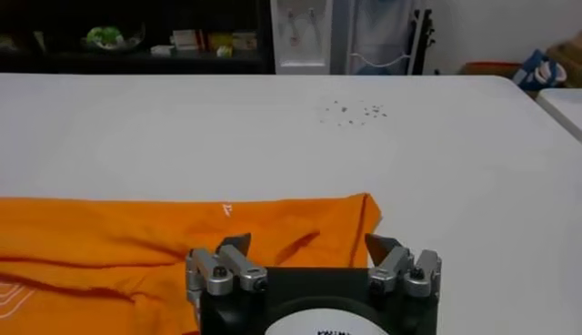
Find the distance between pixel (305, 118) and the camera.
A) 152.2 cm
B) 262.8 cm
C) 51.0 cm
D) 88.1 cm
C)
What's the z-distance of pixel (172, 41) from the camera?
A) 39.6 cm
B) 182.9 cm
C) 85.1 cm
B)
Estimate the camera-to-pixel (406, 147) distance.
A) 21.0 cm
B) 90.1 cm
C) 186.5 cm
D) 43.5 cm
D)
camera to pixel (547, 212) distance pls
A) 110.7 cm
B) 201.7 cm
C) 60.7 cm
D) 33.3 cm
D)
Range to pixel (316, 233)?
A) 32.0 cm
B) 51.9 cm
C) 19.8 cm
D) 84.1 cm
A)
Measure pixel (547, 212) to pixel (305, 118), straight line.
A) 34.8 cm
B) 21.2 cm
A)
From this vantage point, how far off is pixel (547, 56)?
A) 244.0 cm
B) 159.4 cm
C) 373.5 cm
B)
